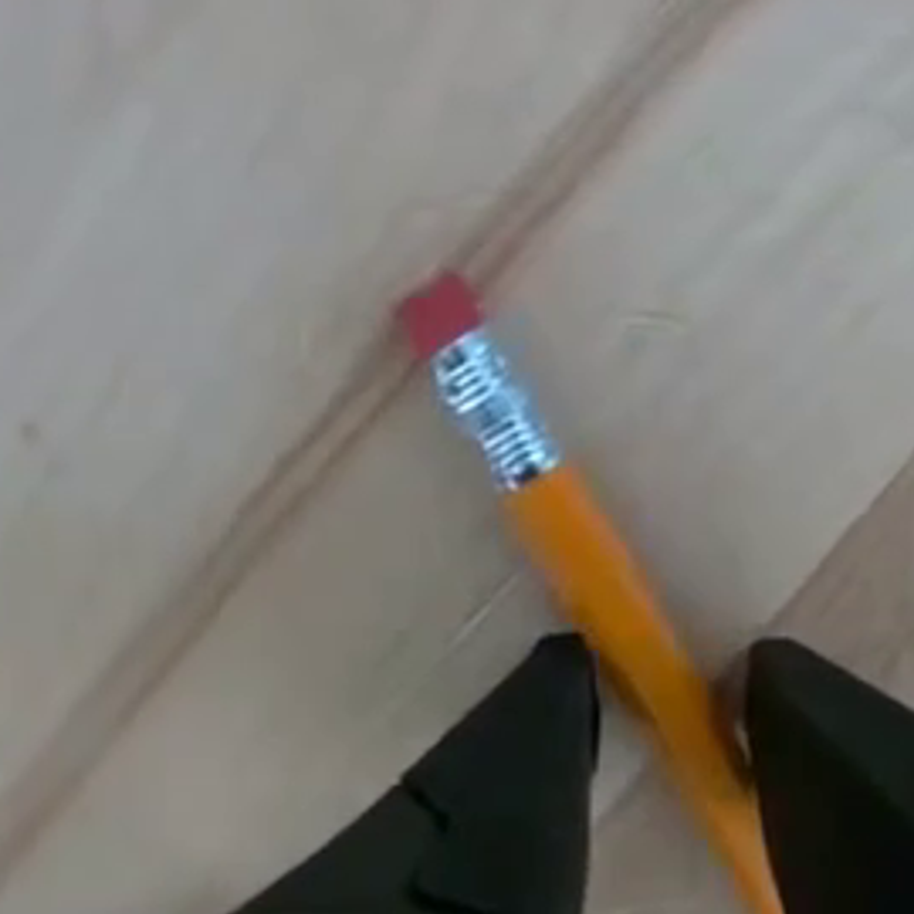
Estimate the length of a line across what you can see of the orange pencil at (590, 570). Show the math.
Actual size ~ 6.0 cm
Endpoints: (424, 285), (777, 890)
Size in pixels = sqrt((777 - 424)**2 + (890 - 285)**2) = 700 px
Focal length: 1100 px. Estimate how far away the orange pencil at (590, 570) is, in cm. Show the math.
Distance = focal length * actual size / size in pixels = 1100 * 6.0 / 700 = 9.4 cm
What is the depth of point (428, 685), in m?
0.091
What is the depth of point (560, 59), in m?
0.084
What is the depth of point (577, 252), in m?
0.086
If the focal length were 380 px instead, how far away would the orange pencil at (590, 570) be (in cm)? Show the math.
Distance = focal length * actual size / size in pixels = 380 * 6.0 / 700 = 3.3 cm
